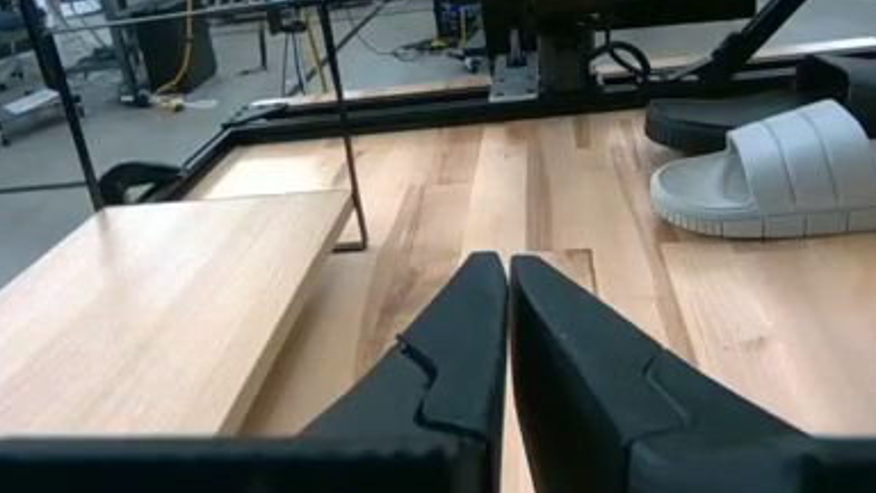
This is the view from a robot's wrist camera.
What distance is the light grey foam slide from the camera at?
The depth is 455 mm.
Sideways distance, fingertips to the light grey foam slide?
Close to 215 mm right.
